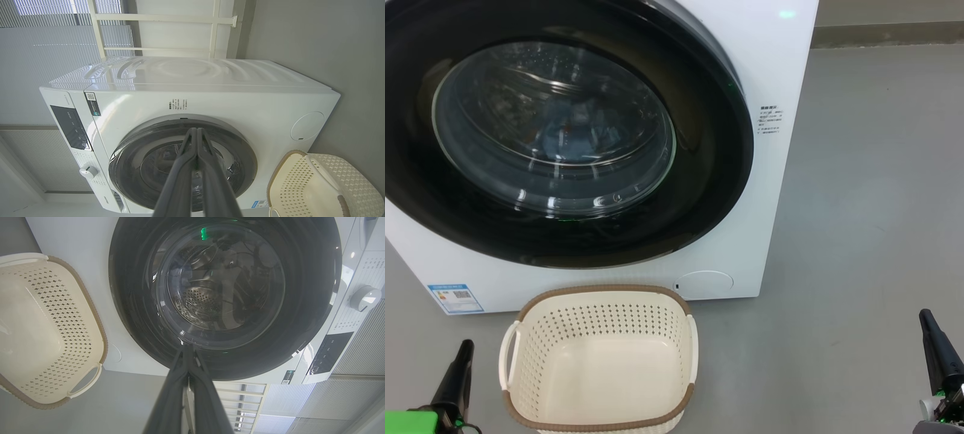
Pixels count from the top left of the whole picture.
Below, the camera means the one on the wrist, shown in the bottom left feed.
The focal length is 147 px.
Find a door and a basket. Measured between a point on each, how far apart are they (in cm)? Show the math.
Door: pixel (126, 307), depth: about 33.2 cm
Basket: pixel (75, 316), depth: about 38.0 cm
Gap across the image: about 16.0 cm
Depth gap = 38.0 - 33.2 = 4.8 cm
Total distance = sqrt(gap across the image^2 + depth gap^2) = sqrt(16.0^2 + 4.8^2) = 16.7 cm
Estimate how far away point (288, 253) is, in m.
0.259
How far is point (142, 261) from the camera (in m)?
0.287
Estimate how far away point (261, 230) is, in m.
0.249
